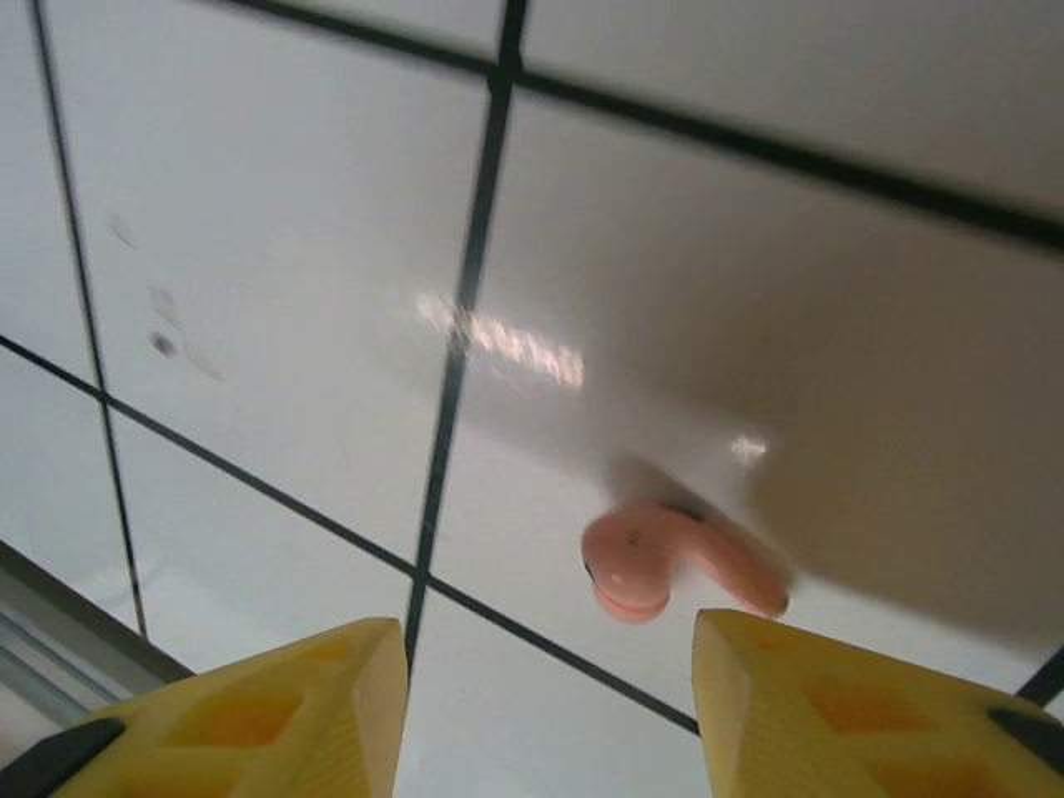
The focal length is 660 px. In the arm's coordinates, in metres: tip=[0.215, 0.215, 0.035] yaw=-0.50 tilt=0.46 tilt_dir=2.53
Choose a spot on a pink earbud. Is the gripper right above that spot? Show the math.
Pink earbud: at (634, 544)
Where the gripper would land: (593, 575)
Error right in the picture ≈ 0.005 m
Error up in the picture ≈ 0.006 m
Picture right, in the arm's axes = (cos(yaw), sin(yaw)) = (cos(-0.50), sin(-0.50)) = (0.878, -0.479)
Picture up, in the arm's axes = (-sin(yaw), cos(yaw)) = (0.479, 0.878)
Move = error right * picture right + error up * picture up = 0.005 * (0.878, -0.479) + 0.006 * (0.479, 0.878) = (0.007, 0.003) m
Target = tip + move = (0.215, 0.215) + (0.007, 0.003) = (0.222, 0.218) m
Distance to move = sqrt(0.007^2 + 0.003^2) = 0.008 m
Lined up (within 0.02 m)? 0.008 < 0.02, so yes
